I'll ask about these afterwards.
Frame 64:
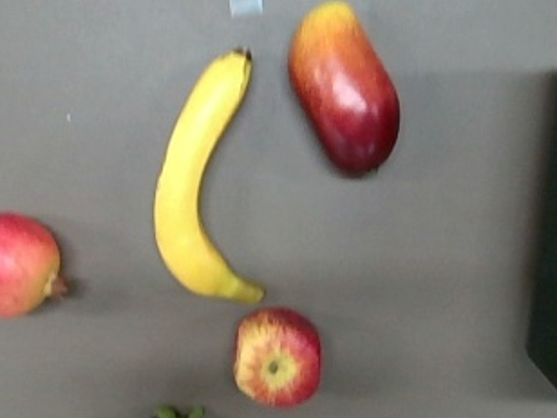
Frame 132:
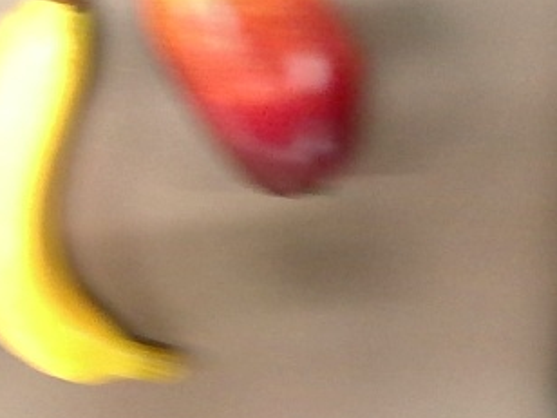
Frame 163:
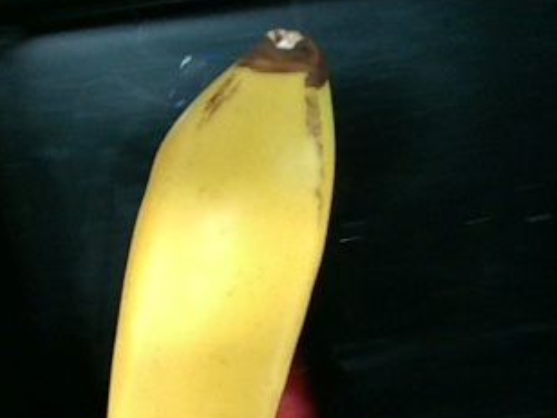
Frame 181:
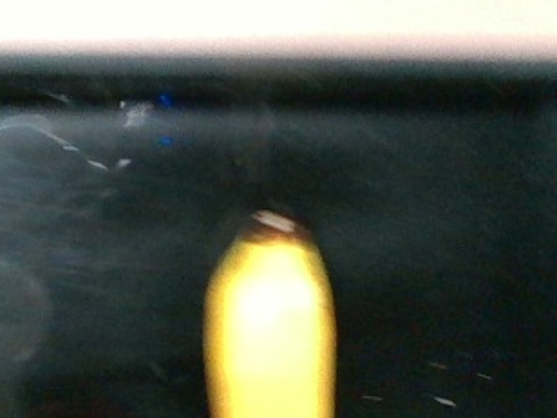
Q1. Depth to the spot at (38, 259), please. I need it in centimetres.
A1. 23.6 cm.

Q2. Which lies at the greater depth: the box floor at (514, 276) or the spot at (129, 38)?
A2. The box floor at (514, 276).

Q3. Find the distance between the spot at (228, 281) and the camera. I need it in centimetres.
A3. 22.7 cm.

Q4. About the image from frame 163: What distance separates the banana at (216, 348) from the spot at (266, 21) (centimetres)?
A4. 20.0 cm.

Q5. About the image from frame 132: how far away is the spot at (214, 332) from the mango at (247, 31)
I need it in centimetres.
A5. 16.5 cm.

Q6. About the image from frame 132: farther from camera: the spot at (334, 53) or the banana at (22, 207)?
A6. The banana at (22, 207).

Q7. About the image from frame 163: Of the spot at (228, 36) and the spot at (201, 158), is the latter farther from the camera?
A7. No.

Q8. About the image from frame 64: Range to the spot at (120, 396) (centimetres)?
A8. 56.2 cm.

